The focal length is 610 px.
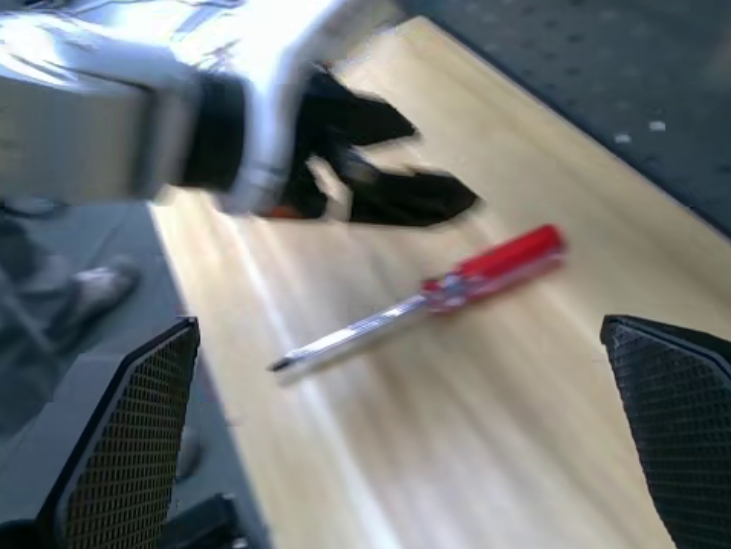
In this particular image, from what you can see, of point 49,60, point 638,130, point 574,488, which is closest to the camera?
point 49,60

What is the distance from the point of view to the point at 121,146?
0.685 feet

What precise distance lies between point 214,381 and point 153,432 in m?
0.269

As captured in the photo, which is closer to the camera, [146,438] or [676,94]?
[146,438]

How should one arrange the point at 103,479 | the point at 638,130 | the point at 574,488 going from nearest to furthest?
1. the point at 103,479
2. the point at 574,488
3. the point at 638,130

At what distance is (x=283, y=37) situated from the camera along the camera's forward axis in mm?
214

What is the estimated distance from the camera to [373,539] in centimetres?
27.2

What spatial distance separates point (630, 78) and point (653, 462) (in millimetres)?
301

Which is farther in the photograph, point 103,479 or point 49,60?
point 49,60

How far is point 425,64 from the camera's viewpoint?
0.488 m

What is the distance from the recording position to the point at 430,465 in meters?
0.287

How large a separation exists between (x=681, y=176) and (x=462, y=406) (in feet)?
0.584

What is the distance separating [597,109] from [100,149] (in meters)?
0.299

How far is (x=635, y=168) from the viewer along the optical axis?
374 mm

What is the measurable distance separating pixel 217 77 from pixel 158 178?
0.045 m

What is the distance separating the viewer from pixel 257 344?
34.9 cm

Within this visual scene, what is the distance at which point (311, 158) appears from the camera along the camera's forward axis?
252 mm

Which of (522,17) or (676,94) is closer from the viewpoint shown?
(676,94)

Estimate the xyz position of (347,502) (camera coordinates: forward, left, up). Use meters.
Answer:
(0.284, 0.008, -0.108)

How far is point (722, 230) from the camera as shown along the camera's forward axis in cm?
33.1

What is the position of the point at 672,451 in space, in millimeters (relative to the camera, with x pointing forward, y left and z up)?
(86, -43, -25)

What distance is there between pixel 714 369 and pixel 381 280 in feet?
0.942

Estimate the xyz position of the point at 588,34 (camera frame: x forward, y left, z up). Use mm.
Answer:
(353, -128, 139)
